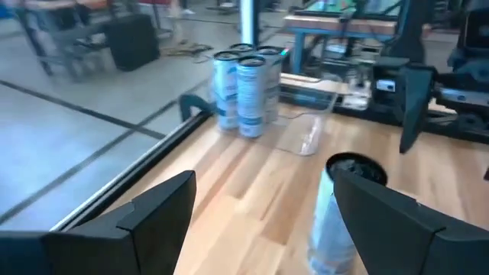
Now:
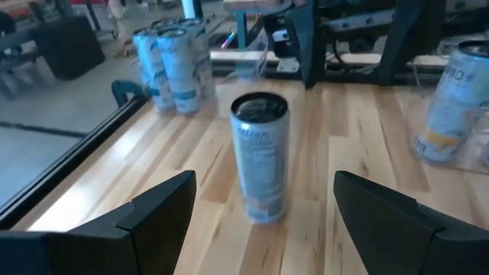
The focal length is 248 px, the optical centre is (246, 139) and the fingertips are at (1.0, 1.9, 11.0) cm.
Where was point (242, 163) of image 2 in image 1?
[323, 221]
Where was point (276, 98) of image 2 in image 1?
[374, 165]
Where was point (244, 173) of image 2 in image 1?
[322, 230]
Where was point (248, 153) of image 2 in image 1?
[336, 216]
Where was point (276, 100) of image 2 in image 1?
[373, 167]
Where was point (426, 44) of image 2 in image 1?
out of view
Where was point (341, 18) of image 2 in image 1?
[457, 89]
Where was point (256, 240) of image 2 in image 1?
out of view
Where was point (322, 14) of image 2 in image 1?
[438, 79]
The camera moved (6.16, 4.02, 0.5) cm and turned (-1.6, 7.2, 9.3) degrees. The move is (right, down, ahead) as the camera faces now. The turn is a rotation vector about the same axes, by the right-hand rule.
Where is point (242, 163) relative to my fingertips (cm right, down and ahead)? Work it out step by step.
Same point in image 1: (323, 221)
Lens distortion: small
With the camera's turn undone = (323, 221) rotated by (1.6, -7.2, -9.3) degrees = (301, 200)
Disparity in x = 301 - 242 = 59 px
Pixels from centre = 301 - 246 = 55 px
Depth = (focal length * move right - pixels from centre * move ahead) / disparity = (248 * 6.16 - 55 * 0.5) / 59 = (1527.68 - 27.5) / 59 = 1500.18 / 59 = 25.4 cm
Right of the camera = (x - centre x) * depth / focal length = (242 - 246) * 25.4 / 248 = -0.4 cm
Down from the camera = (y - centre y) * depth / focal length = (163 - 139) * 25.4 / 248 = 2.5 cm
From the fingertips = (right, down, depth) - fingertips = (-0.4, 2.5, 25.4) - (1.0, 1.9, 11.0) = (-1.4, 0.6, 14.4) cm
Would the fingertips close on that exact spot? no
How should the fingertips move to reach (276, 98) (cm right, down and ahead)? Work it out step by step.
Same point in image 1: (374, 165)
Lens distortion: small
With the camera's turn undone = (374, 165) rotated by (1.6, -7.2, -9.3) degrees = (339, 139)
Disparity in x = 339 - 276 = 63 px
Pixels from centre = 339 - 246 = 93 px
Depth = (focal length * move right - pixels from centre * move ahead) / disparity = (248 * 6.16 - 93 * 0.5) / 63 = (1527.68 - 46.5) / 63 = 1481.18 / 63 = 23.5 cm
Right of the camera = (x - centre x) * depth / focal length = (276 - 246) * 23.5 / 248 = 2.8 cm
Down from the camera = (y - centre y) * depth / focal length = (98 - 139) * 23.5 / 248 = -3.9 cm
From the fingertips = (right, down, depth) - fingertips = (2.8, -3.9, 23.5) - (1.0, 1.9, 11.0) = (1.8, -5.8, 12.5) cm
Would the fingertips close on that exact spot? no
